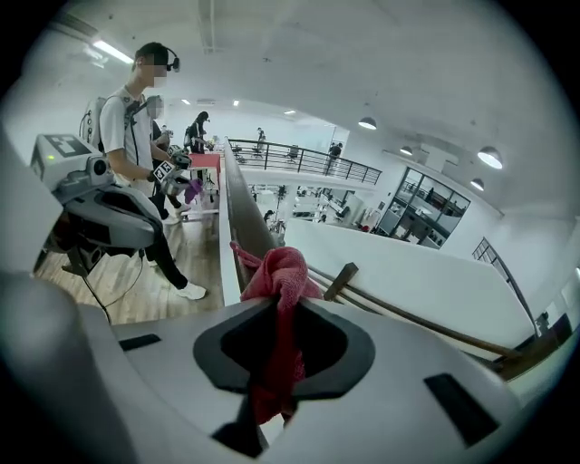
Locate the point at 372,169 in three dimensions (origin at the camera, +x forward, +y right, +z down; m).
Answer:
(6.257, 4.451, -3.235)

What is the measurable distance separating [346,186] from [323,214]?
195.4 cm

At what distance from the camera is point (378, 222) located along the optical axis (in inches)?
290.85

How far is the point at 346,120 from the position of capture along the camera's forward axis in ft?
13.615

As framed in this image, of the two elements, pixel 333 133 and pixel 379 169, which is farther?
pixel 379 169

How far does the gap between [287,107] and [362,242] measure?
4506 millimetres

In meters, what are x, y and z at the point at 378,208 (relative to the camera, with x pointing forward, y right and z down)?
(7.209, 5.338, -1.260)

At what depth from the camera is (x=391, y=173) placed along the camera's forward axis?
243.34 inches

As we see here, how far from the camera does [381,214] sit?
7.084 m

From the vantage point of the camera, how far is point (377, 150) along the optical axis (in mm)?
5707

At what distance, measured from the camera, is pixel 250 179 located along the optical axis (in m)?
4.368

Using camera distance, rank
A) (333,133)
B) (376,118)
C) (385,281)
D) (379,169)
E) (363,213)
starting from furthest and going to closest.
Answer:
1. (363,213)
2. (379,169)
3. (333,133)
4. (376,118)
5. (385,281)

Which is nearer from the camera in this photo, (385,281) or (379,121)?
(385,281)

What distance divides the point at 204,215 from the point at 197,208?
0.163m

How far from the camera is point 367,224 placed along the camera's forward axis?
782.3 centimetres

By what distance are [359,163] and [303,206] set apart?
3.473m

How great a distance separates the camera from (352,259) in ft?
6.221
